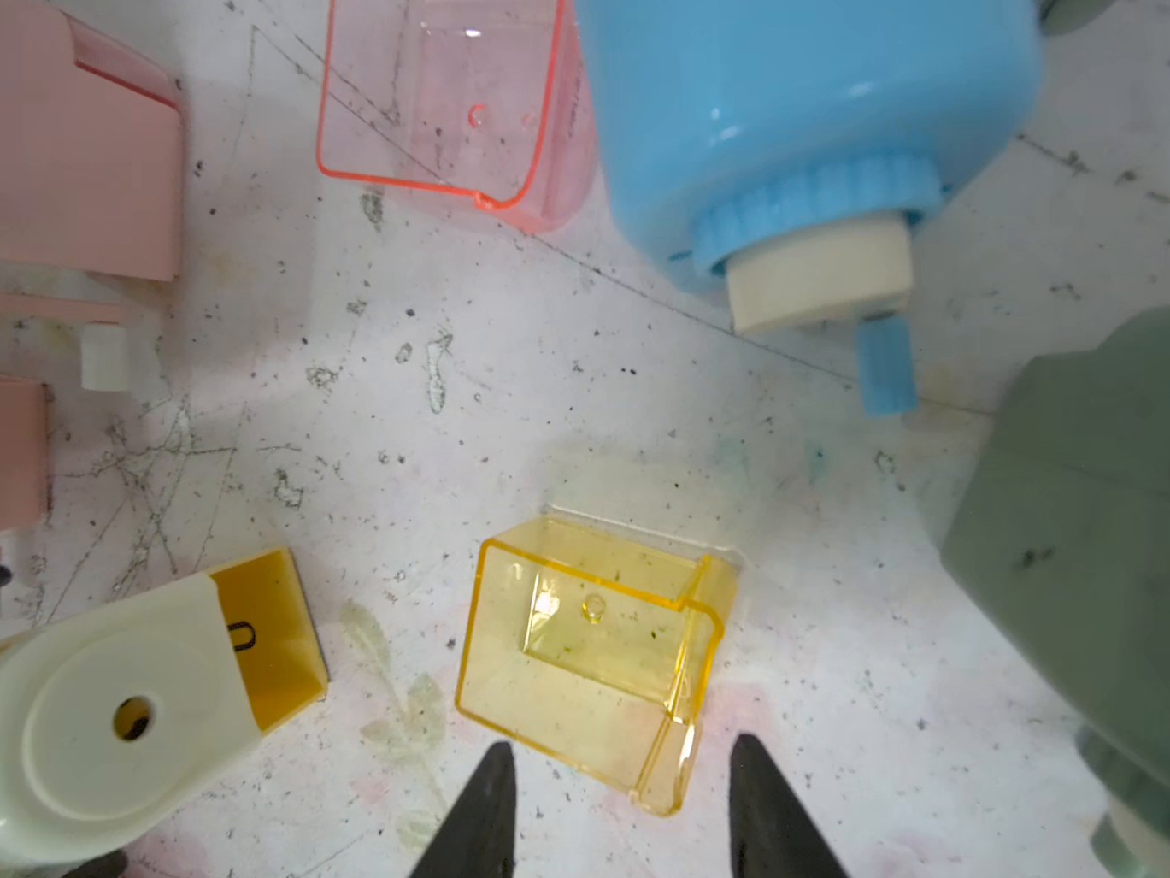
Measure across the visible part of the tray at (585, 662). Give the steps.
True size ≈ 6.9 cm
Edges: (561, 761), (620, 524)
Size in the image = sqrt((620 - 561)^2 + (761 - 524)^2) = 244 px
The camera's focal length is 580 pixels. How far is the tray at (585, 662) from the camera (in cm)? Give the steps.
Depth = focal length * true size / size in the image = 580 * 6.9 / 244 = 16.4 cm
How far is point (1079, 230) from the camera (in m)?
0.126
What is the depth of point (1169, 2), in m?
0.118
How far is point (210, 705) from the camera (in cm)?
14.5
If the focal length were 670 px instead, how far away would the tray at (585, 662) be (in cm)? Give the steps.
Depth = focal length * true size / size in the image = 670 * 6.9 / 244 = 18.9 cm
